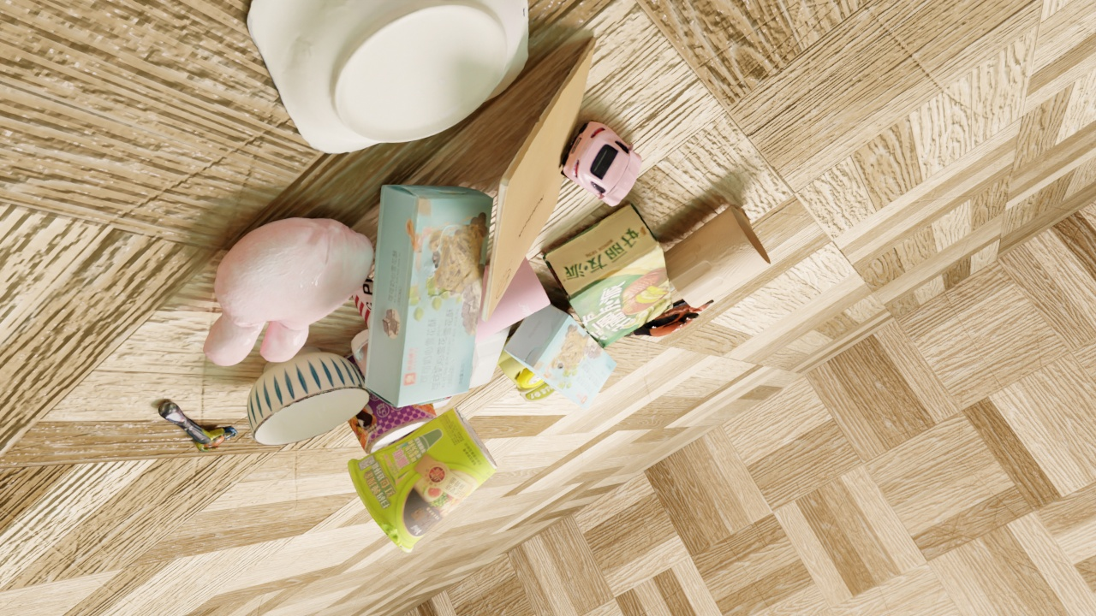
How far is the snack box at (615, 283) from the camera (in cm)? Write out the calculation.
Endpoints: (587, 229), (647, 323)
True span ≈ 13.2 cm
Span in pixels = sqrt((647 - 587)^2 + (323 - 229)^2) = 112 px
Focal length ≈ 790 px
Depth = focal length * true span / span in pixels = 790 * 13.2 / 112 = 93.1 cm
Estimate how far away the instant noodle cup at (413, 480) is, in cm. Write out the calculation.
Endpoints: (369, 513), (476, 435)
True span ≈ 13.6 cm
Span in pixels = sqrt((476 - 369)^2 + (513 - 435)^2) = 132 px
Depth = focal length * true span / span in pixels = 790 * 13.6 / 132 = 81.4 cm
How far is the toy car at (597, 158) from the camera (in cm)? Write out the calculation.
Endpoints: (572, 141), (634, 183)
True span ≈ 6.6 cm
Span in pixels = sqrt((634 - 572)^2 + (183 - 141)^2) = 75 px
Depth = focal length * true span / span in pixels = 790 * 6.6 / 75 = 69.5 cm
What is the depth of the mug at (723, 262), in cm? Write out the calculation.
Endpoints: (672, 297), (758, 239)
True span ≈ 12.7 cm
Span in pixels = sqrt((758 - 672)^2 + (297 - 239)^2) = 104 px
Depth = focal length * true span / span in pixels = 790 * 12.7 / 104 = 96.5 cm
